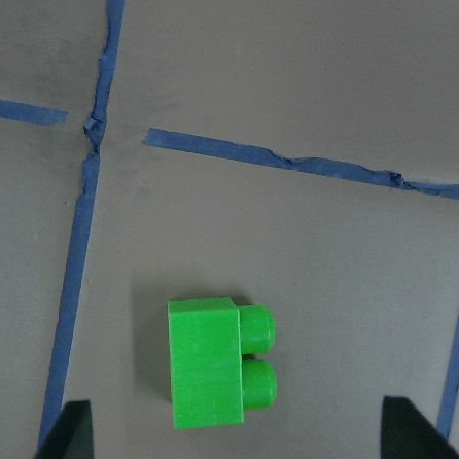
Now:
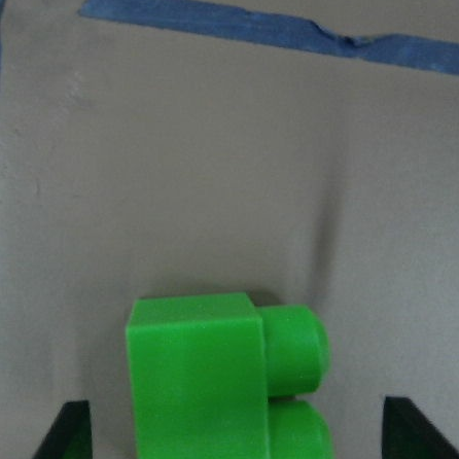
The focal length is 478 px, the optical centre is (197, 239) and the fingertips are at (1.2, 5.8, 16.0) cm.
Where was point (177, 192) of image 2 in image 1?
[193, 241]
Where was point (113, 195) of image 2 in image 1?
[157, 241]
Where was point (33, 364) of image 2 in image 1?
[108, 337]
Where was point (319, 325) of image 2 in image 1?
[270, 316]
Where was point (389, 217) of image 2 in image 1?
[312, 256]
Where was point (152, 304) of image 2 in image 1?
[179, 302]
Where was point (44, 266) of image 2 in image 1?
[117, 280]
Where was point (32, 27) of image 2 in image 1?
[117, 149]
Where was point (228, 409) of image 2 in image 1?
[220, 358]
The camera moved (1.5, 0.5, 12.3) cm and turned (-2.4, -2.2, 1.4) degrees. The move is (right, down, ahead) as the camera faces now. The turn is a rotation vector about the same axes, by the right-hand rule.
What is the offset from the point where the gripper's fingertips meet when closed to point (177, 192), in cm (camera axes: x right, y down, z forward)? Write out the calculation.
Match in image 1: (193, 241)
Lens distortion: small
Corrected for the turn = (193, 241) rotated by (2.4, 2.2, -1.4) degrees = (211, 221)
Parallax in x = 211 - 177 = 34 px
Pixels from centre = 211 - 197 = 14 px
Depth = (focal length · move right - pixels from centre · move ahead) / parallax = (478 · 1.5 - 14 · 12.3) / 34 = (717 - 172.2) / 34 = 544.8 / 34 = 16.0 cm
Right of the camera = (x - centre x) · depth / focal length = (177 - 197) · 16.0 / 478 = -0.7 cm
Down from the camera = (y - centre y) · depth / focal length = (192 - 239) · 16.0 / 478 = -1.6 cm
From the fingertips = (right, down, depth) - fingertips = (-0.7, -1.6, 16.0) - (1.2, 5.8, 16.0) = (-1.9, -7.4, 0.0) cm
Between the fingers? no
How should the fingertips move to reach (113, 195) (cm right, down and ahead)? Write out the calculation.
Match in image 1: (157, 241)
Lens distortion: small
Corrected for the turn = (157, 241) rotated by (2.4, 2.2, -1.4) degrees = (175, 222)
Parallax in x = 175 - 113 = 62 px
Pixels from centre = 175 - 197 = -22 px
Depth = (focal length · move right - pixels from centre · move ahead) / parallax = (478 · 1.5 - (-22) · 12.3) / 62 = (717 - (-270.6)) / 62 = 987.6 / 62 = 15.9 cm
Right of the camera = (x - centre x) · depth / focal length = (113 - 197) · 15.9 / 478 = -2.8 cm
Down from the camera = (y - centre y) · depth / focal length = (195 - 239) · 15.9 / 478 = -1.5 cm
From the fingertips = (right, down, depth) - fingertips = (-2.8, -1.5, 15.9) - (1.2, 5.8, 16.0) = (-4.0, -7.3, -0.1) cm
Between the fingers? no
